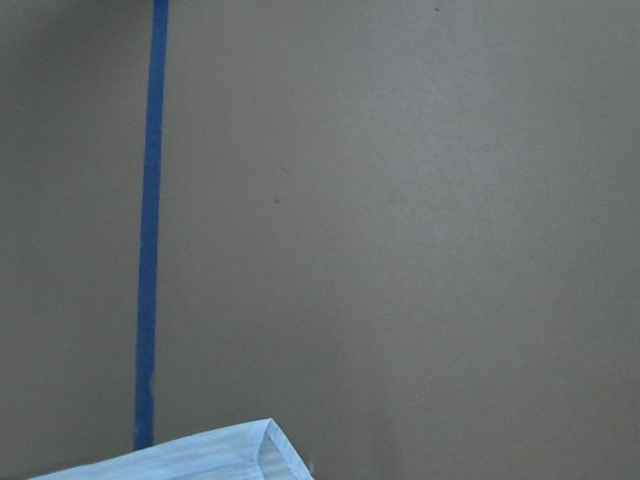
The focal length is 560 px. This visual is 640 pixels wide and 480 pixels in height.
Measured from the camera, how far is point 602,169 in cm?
33.9

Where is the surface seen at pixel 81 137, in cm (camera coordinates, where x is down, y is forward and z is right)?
(-6.3, 34.6, -14.6)

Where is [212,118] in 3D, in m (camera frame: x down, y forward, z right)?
(-0.075, 0.351, -0.067)

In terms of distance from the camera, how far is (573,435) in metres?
0.282

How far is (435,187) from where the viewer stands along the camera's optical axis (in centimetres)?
33.5

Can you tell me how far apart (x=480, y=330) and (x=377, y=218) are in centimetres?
8.5

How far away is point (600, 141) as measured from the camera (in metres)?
0.346

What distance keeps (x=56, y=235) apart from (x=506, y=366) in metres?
0.260

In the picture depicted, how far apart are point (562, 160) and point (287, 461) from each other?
0.772ft

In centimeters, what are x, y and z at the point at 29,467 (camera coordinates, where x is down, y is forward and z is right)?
(11.4, 27.9, -14.5)

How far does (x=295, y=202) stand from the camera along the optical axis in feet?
1.087

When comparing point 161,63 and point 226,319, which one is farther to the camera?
point 161,63

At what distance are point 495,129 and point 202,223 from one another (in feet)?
0.613

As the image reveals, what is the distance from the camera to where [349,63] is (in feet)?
1.202

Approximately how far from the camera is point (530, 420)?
0.285m

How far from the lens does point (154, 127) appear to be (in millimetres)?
349

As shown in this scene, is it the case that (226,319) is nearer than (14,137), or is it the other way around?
(226,319)

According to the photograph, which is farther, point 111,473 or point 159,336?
point 159,336

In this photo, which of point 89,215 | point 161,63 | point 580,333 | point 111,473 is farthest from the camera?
point 161,63

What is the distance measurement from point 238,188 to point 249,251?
4.1 centimetres

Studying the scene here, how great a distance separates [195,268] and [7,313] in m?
0.104

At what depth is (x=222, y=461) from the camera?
27.7 centimetres

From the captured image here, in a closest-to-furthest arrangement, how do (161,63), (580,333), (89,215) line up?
(580,333), (89,215), (161,63)
